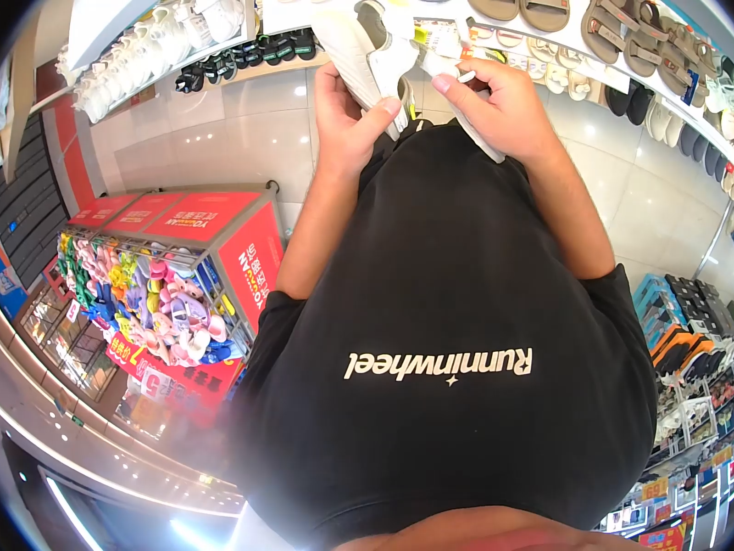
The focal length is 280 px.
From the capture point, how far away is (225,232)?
1.24m

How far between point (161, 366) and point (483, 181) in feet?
6.95

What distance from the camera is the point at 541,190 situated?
0.787 feet

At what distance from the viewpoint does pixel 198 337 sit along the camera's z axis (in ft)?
4.11

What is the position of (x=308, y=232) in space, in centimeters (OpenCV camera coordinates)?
(-7.0, -5.0, 32.6)

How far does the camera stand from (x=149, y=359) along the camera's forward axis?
1504mm

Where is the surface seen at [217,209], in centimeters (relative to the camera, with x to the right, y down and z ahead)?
(-84.0, -36.6, 138.8)

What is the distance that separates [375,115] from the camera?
0.22 m

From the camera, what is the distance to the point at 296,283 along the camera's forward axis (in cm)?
36.1

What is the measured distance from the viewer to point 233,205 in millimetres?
1390

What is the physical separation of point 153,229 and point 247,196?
0.66m

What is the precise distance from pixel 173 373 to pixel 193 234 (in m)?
1.00

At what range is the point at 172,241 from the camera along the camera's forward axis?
1204 mm

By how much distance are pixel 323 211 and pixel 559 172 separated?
0.25m

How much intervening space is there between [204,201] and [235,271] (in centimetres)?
57.3

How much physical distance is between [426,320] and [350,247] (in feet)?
0.37

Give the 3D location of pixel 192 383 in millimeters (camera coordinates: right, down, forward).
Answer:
(-1159, 702, 1498)

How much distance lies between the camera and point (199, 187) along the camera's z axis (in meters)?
1.67
